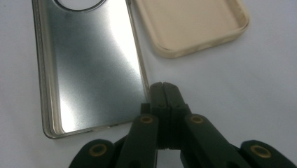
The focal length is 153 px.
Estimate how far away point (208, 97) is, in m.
0.117
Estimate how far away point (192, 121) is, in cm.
6.6
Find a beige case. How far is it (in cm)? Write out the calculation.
Pixel: (192, 24)
Edge pixels: (146, 29), (245, 29)
Span in the image = 245 - 146 = 99 px
True span ≈ 7.9 cm
Depth = focal length · true span / span in the image = 153 · 7.9 / 99 = 12.2 cm
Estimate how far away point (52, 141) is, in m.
0.113
